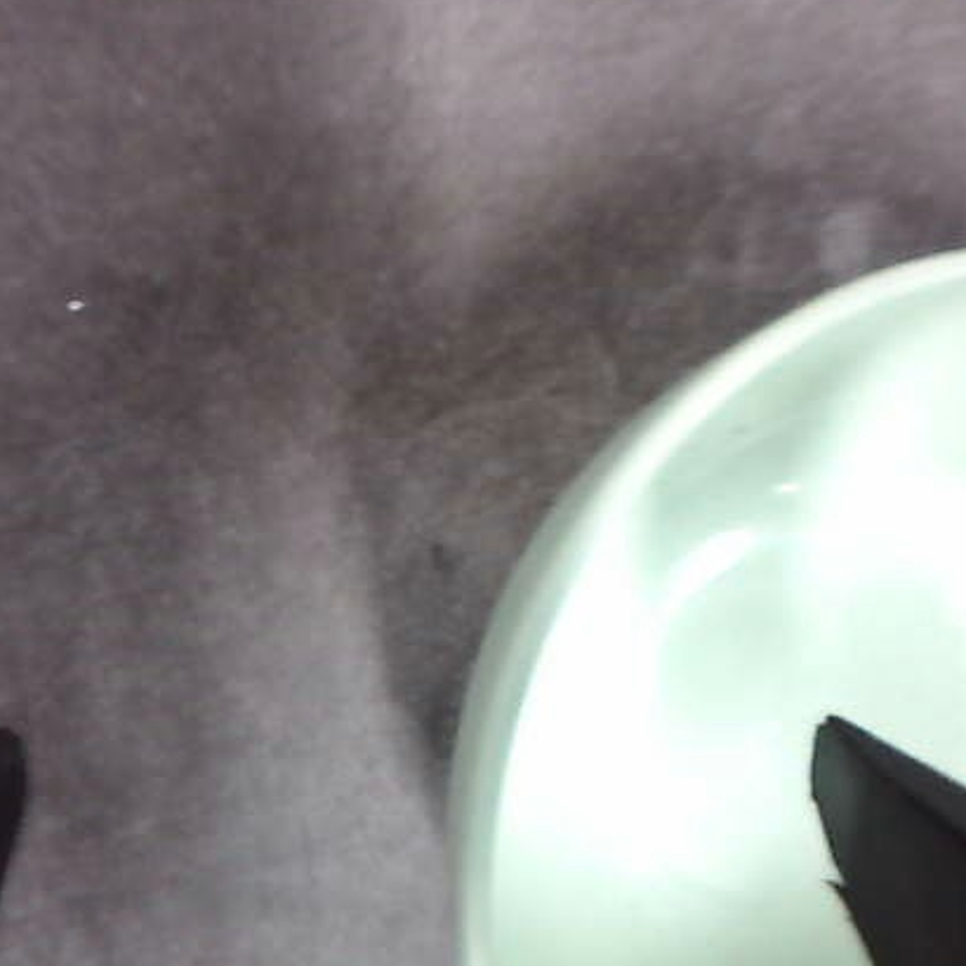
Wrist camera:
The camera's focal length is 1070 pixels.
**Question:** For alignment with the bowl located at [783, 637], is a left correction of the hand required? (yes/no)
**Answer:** no

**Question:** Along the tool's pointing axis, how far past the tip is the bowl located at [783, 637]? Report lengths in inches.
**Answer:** approximately 2.0 inches

